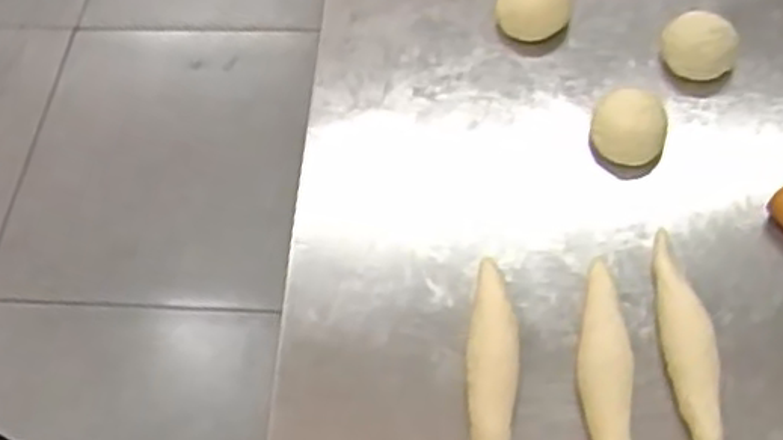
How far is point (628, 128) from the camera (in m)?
0.59
